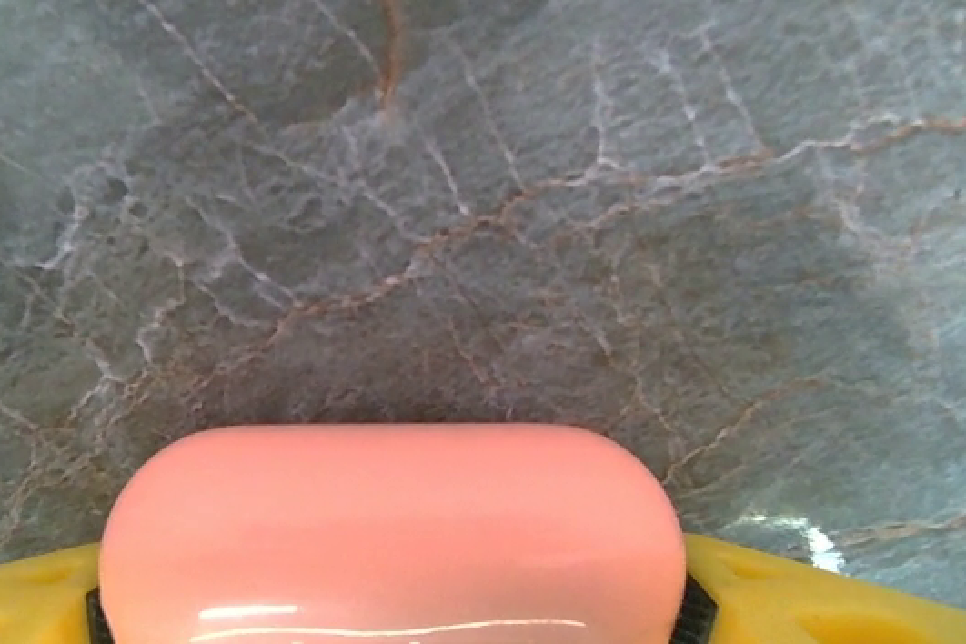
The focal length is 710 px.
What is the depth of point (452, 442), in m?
0.073
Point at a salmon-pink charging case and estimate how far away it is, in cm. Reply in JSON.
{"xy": [446, 579], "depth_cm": 6.9}
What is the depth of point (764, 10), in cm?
6.1
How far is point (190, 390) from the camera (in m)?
0.078
